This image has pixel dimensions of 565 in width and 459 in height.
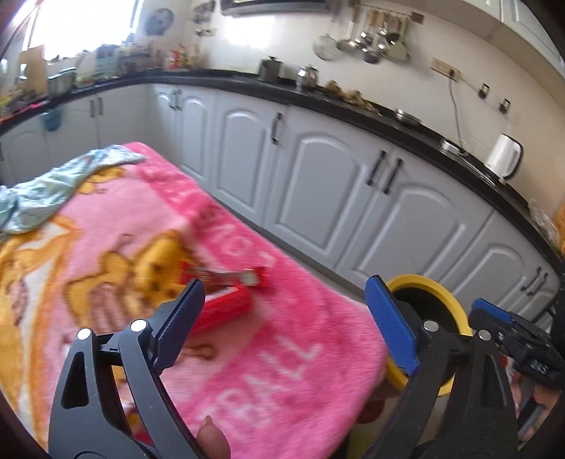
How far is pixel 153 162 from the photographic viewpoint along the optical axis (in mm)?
449

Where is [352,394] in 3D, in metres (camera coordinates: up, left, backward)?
(-0.183, -0.075, -0.173)

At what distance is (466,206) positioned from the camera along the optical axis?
0.498m

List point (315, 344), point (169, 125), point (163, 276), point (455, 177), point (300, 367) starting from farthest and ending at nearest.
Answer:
point (169, 125), point (455, 177), point (163, 276), point (315, 344), point (300, 367)

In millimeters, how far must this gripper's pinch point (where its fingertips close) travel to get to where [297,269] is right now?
174

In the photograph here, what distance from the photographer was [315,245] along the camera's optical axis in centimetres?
93.3

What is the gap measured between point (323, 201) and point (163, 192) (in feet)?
1.927

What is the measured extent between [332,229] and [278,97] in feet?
1.799

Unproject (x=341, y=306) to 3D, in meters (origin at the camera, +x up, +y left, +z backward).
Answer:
(-0.108, -0.077, -0.265)

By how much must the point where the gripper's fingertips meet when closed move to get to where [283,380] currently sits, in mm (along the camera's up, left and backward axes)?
(-125, -1, -51)

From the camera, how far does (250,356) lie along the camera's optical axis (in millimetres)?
197

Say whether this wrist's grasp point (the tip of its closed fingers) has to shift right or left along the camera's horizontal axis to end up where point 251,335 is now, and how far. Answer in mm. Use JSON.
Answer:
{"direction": "left", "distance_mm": 34}

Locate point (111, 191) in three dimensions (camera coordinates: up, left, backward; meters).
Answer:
(0.067, 0.348, -0.339)

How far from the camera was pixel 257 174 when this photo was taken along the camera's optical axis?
3.105 feet

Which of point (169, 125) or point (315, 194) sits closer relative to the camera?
point (315, 194)

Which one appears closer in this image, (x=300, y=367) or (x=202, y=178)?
(x=300, y=367)

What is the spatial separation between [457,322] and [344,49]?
4.370 feet

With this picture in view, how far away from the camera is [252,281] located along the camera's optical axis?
10.31 inches

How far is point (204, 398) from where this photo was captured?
0.486 ft

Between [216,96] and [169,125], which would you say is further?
[169,125]

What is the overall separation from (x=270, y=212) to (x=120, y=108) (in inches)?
52.30

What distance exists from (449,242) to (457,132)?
674 mm

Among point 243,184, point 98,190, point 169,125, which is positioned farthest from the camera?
point 169,125

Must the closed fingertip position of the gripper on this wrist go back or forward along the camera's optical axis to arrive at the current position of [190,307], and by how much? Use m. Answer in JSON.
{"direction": "back", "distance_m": 0.040}

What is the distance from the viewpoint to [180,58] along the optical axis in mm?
1303

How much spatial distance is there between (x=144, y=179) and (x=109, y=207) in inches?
4.29

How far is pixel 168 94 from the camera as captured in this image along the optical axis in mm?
1056
